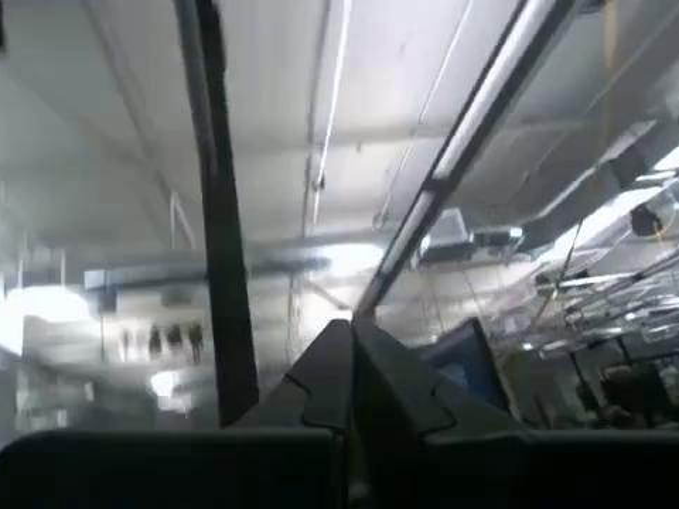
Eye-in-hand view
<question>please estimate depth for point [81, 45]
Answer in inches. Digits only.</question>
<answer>78.3</answer>
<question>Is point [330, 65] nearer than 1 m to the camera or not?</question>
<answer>no</answer>
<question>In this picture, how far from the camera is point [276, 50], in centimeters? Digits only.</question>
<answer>230.1</answer>
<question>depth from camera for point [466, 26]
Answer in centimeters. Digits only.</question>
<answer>241.6</answer>
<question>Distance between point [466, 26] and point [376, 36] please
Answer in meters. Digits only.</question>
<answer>0.469</answer>
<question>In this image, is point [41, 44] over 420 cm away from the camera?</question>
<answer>no</answer>
